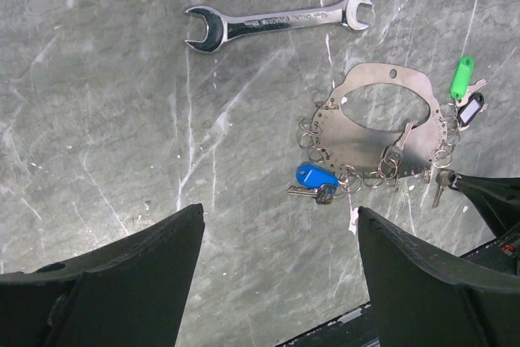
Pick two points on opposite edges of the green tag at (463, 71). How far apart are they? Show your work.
Real span ≈ 5.0 cm
Edges: (455, 99), (469, 56)
Apparent span = √((469 − 455)² + (99 − 56)²) = 45 px
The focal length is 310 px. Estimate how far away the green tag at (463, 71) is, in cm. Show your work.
Distance from the camera = focal length × real span / apparent span = 310 × 5.0 / 45 = 34.4 cm
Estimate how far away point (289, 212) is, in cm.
31.9
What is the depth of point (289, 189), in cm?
31.1
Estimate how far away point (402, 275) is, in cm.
8.9
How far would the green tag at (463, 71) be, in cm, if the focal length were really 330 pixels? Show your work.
Distance from the camera = focal length × real span / apparent span = 330 × 5.0 / 45 = 36.7 cm
